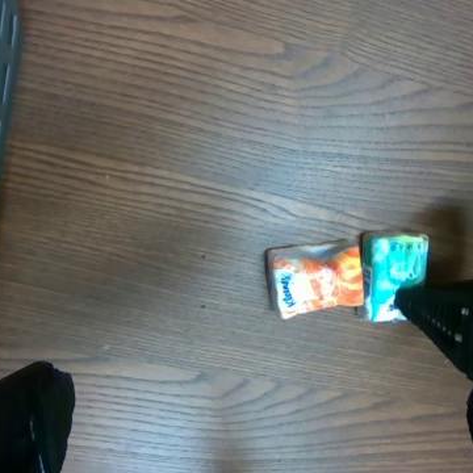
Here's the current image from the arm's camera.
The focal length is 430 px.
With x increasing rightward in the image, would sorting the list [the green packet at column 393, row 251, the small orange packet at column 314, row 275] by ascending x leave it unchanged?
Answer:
no
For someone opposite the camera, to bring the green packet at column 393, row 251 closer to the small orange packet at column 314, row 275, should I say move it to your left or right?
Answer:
right
